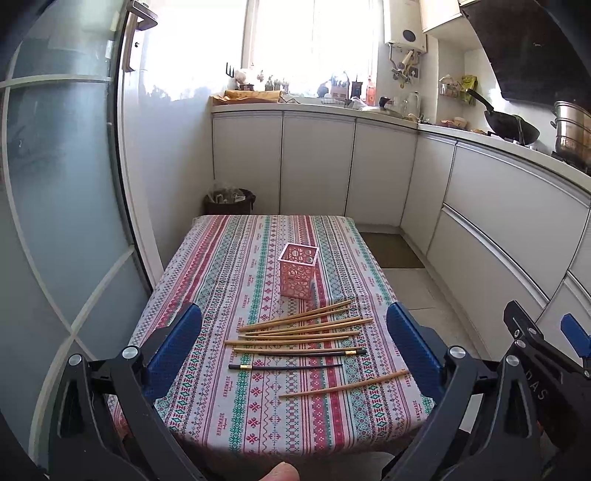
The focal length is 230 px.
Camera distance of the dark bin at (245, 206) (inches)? ~44.4 inches
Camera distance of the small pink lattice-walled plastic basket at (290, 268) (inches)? ~18.8 inches
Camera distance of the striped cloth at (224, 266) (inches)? ~23.7 inches
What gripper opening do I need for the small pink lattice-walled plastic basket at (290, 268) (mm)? ~74 millimeters
